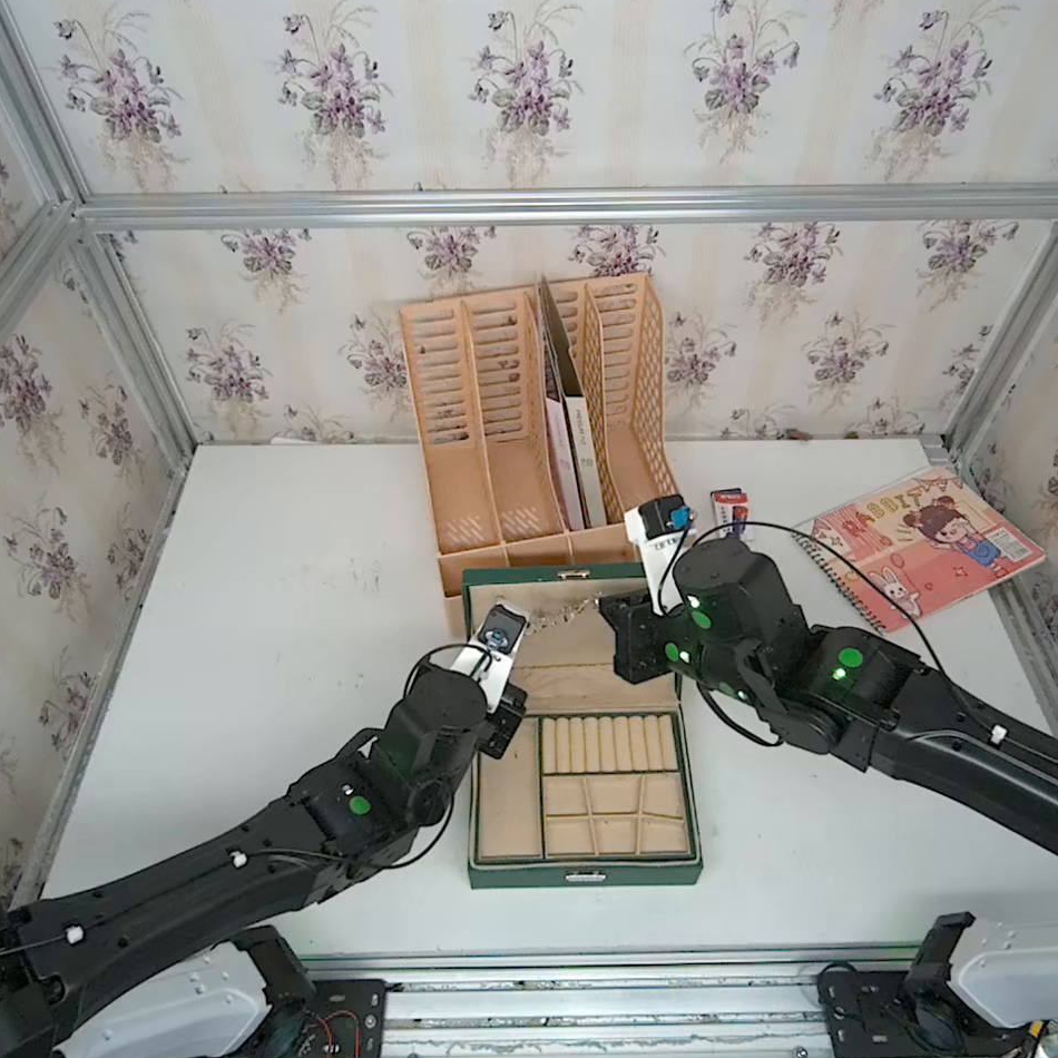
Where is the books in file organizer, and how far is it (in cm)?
(576, 417), 86.8 cm
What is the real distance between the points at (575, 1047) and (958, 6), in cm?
109.1
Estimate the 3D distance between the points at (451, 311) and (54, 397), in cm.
47.8
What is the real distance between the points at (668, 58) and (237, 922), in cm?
89.7
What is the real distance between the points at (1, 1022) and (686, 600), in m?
0.442
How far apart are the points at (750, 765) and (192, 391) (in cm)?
92.4
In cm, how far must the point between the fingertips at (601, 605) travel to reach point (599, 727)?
19.4
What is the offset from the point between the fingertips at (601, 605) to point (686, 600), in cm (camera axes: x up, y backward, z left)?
2.4, 19.1, -4.5
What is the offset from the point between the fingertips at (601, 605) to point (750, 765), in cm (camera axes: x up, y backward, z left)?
-19.6, -15.4, -17.6
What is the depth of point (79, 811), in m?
0.894
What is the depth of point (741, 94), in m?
0.908
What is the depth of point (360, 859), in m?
0.571
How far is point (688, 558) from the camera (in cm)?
58.0
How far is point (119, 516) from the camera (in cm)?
110.3
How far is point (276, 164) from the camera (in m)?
0.952
